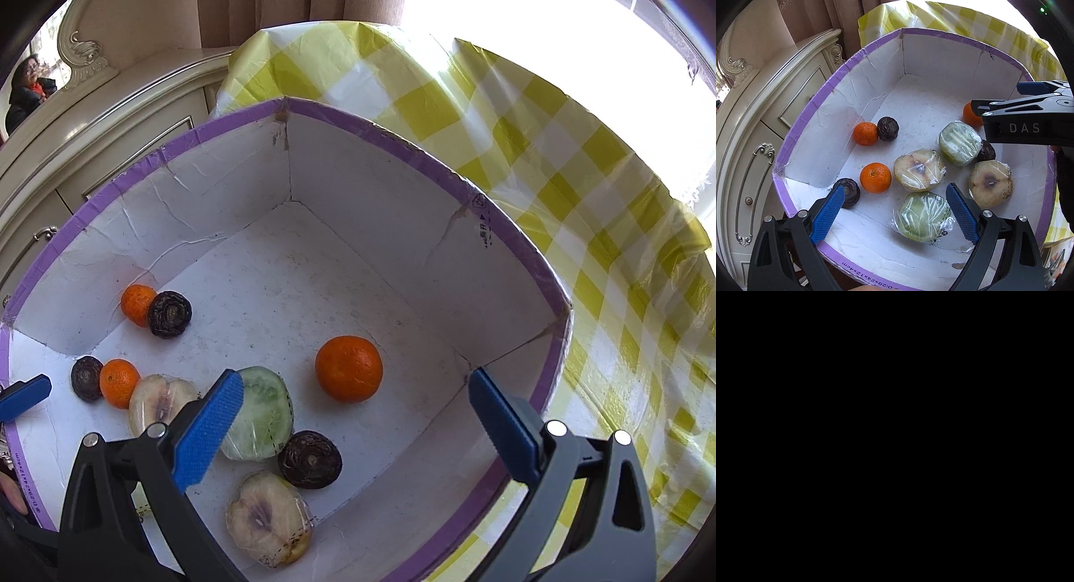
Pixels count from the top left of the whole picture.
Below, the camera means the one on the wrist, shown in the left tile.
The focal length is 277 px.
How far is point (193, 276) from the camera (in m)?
0.22
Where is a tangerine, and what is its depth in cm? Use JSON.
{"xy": [349, 368], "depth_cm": 16.3}
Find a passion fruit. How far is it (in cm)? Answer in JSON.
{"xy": [310, 460], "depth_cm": 15.0}
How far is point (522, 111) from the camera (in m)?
0.27
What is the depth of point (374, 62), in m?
0.19
